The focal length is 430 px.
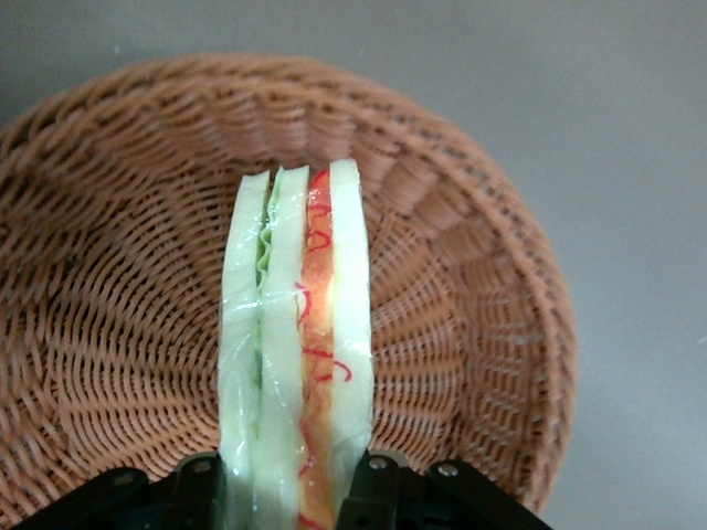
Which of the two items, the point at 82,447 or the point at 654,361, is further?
the point at 654,361

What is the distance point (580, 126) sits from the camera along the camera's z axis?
0.771 feet

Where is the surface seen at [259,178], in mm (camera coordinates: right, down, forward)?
(-36, -34, 158)

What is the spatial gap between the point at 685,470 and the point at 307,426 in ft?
0.973

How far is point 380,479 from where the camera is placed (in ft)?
0.341

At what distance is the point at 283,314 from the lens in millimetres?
132

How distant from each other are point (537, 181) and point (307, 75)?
0.144 meters

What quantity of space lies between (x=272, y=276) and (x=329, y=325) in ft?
0.080

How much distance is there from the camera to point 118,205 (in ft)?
0.668

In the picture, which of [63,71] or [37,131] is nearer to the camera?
[37,131]

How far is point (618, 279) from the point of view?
0.254 m

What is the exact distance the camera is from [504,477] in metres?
0.214

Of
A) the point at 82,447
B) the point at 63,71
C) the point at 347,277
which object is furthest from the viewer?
the point at 82,447

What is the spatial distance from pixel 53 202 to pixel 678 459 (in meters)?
0.388

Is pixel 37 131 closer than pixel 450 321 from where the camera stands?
Yes

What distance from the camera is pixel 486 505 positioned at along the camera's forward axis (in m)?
0.096

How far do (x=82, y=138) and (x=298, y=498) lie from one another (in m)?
0.150

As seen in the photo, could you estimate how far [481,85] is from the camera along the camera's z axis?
225mm

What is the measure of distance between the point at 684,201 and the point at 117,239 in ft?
1.023

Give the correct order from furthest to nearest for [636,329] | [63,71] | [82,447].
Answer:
1. [636,329]
2. [82,447]
3. [63,71]

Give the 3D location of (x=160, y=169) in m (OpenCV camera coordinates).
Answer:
(-0.089, -0.046, 0.194)

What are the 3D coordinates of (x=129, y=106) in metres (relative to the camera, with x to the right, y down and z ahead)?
(-0.084, -0.061, 0.157)

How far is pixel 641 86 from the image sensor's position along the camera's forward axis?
0.772 ft
